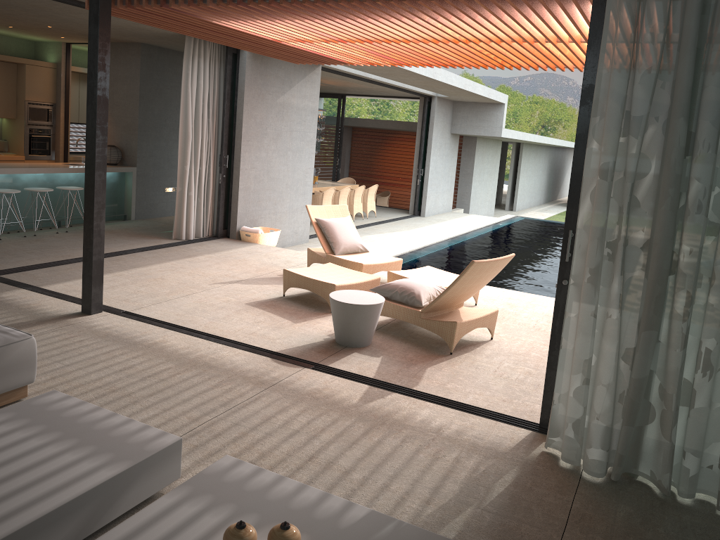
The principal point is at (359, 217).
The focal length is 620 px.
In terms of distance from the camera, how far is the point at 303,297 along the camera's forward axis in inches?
260

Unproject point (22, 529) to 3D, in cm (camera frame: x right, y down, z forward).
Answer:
(-120, 111, 221)

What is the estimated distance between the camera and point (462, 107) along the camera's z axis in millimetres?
17769

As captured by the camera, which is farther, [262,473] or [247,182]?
[247,182]

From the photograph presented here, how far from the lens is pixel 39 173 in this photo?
8881mm

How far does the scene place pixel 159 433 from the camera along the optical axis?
2.95 metres

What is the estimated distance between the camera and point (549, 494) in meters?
3.16

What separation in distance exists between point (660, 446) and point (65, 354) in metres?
3.89

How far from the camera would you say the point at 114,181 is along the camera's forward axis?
1031cm

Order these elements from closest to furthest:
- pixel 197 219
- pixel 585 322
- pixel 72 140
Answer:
pixel 585 322, pixel 197 219, pixel 72 140

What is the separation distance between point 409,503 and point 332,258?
4664 millimetres

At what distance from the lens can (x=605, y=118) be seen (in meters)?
3.27

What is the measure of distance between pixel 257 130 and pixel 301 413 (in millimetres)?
6586

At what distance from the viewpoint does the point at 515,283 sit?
9.64m

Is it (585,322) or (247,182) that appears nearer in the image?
(585,322)

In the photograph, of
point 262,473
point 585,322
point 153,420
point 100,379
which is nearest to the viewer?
point 262,473

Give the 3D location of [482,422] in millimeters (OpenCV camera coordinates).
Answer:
(773, 1292, 3915)

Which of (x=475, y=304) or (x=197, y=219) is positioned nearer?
(x=475, y=304)

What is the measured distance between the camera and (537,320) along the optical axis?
645 cm

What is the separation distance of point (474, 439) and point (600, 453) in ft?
2.33

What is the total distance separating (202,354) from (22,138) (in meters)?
8.11

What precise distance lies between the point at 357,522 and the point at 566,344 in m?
1.70

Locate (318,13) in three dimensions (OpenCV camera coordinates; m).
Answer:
(-0.36, -1.81, 5.49)
